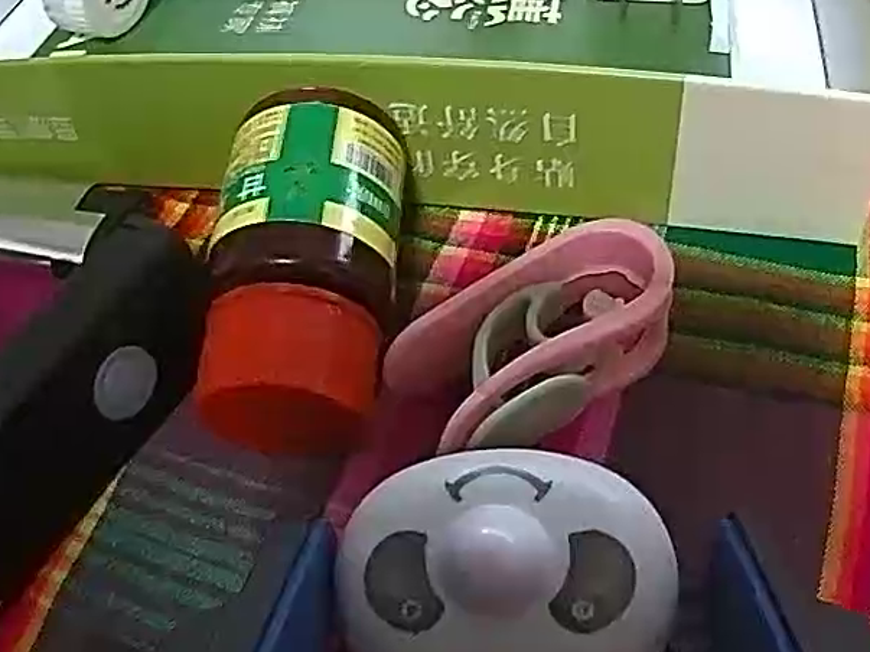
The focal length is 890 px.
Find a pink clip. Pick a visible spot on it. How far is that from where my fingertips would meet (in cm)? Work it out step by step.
Where the fingertips would meet: at (524, 552), depth ≈ 12.9 cm
Pink clip: at (613, 267), depth ≈ 14.1 cm
Ahead = object depth − fingertip depth = 14.1 − 12.9 = 1.2 cm
Right of the fingertips ≈ 1.4 cm
Down from the fingertips ≈ -4.3 cm
Straight-line distance = √(ahead² + right² + down²) = √(1.2² + 1.4² + (-4.3)²) = 4.7 cm
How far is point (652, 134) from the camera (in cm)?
14.8
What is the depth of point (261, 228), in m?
0.13
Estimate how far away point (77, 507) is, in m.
0.13
